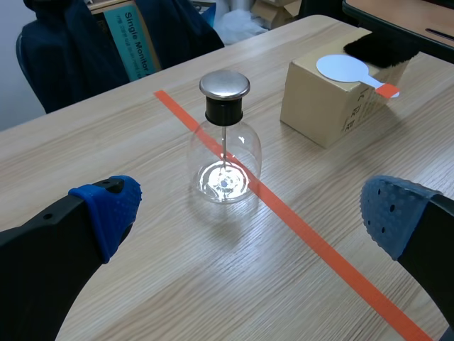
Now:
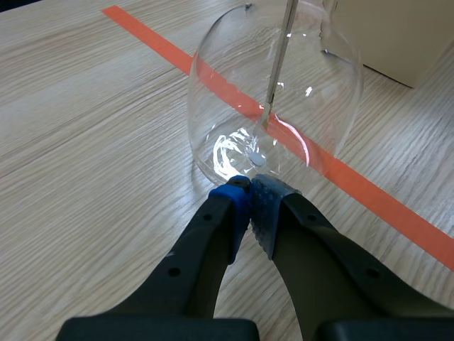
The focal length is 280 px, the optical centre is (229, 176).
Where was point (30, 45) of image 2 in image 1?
[114, 115]
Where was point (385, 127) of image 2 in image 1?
[300, 170]
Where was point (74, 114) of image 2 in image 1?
[136, 155]
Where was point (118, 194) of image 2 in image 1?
[154, 196]
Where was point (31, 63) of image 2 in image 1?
[115, 126]
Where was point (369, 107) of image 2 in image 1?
[295, 159]
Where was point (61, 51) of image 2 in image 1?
[130, 119]
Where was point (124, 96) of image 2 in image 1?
[161, 147]
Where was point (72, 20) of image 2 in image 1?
[136, 99]
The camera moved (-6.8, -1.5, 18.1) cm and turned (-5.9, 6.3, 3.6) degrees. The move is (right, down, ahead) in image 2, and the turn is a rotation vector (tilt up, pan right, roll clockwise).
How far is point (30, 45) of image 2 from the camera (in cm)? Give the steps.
Same point in image 1: (114, 115)
Lens distortion: small
Without the rotation = (114, 115) rotated by (5.9, -6.3, -3.6) degrees = (67, 89)
Parallax in y = 89 − 45 = 44 px
Pixels from centre = 89 − 176 = -87 px
Depth = (focal length × move down − pixels from centre × move ahead) ÷ parallax = (280 × (-1.5) − (-87) × 18.1) ÷ 44 = (-420 − (-1574.7)) ÷ 44 = 1154.7 ÷ 44 = 26.2 cm
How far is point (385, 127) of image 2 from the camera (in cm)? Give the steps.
Same point in image 1: (300, 170)
Lens distortion: small
Without the rotation = (300, 170) rotated by (5.9, -6.3, -3.6) degrees = (267, 138)
Parallax in x = 267 − 385 = -118 px
Pixels from centre = 267 − 229 = 38 px
Depth = (focal length × move right − pixels from centre × move ahead) ÷ parallax = (280 × (-6.8) − 38 × 18.1) ÷ (-118) = (-1904 − 687.8) ÷ (-118) = -2591.8 ÷ (-118) = 22.0 cm
